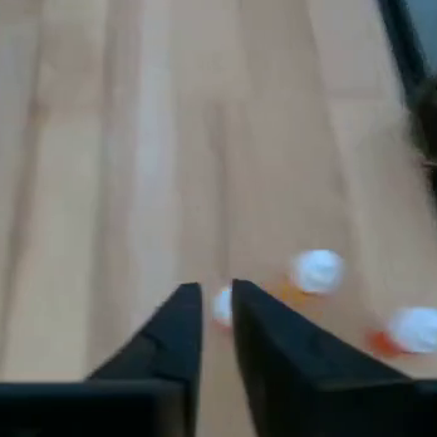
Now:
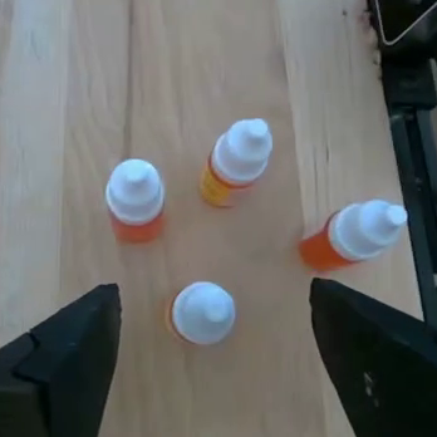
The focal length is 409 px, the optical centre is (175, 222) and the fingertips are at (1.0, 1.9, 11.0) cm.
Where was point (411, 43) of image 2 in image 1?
out of view
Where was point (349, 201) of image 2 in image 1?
[409, 302]
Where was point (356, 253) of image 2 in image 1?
[412, 349]
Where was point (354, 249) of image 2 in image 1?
[410, 347]
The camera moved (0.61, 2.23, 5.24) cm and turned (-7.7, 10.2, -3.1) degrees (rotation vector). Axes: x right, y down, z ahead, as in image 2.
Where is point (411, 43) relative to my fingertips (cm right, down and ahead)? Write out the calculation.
In image 1: out of view, so can't triangulate
Depth ≈ 16.2 cm
Right of the camera ≈ 9.5 cm
Down from the camera ≈ -7.2 cm
Offset = (right, down, depth) − fingertips = (9.5, -7.2, 16.2) − (1.0, 1.9, 11.0) = (8.5, -9.1, 5.2) cm
Between the fingers? no
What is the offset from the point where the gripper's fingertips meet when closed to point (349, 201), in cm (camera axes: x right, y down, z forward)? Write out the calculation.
In image 1: (409, 302)
Lens distortion: small
With the camera's turn undone = (409, 302) rotated by (7.7, -10.2, 3.1) degrees = (315, 251)
Parallax in y = 251 − 201 = 50 px
Pixels from centre = 251 − 222 = 29 px
Depth = (focal length × move down − pixels from centre × move ahead) ÷ parallax = (409 × 2.23 − 29 × 5.24) ÷ 50 = (912.07 − 151.96) ÷ 50 = 760.11 ÷ 50 = 15.2 cm
Right of the camera = (x − centre x) × depth ÷ focal length = (349 − 175) × 15.2 ÷ 409 = 6.5 cm
Down from the camera = (y − centre y) × depth ÷ focal length = (201 − 222) × 15.2 ÷ 409 = -0.8 cm
Offset = (right, down, depth) − fingertips = (6.5, -0.8, 15.2) − (1.0, 1.9, 11.0) = (5.5, -2.7, 4.2) cm
Between the fingers? no
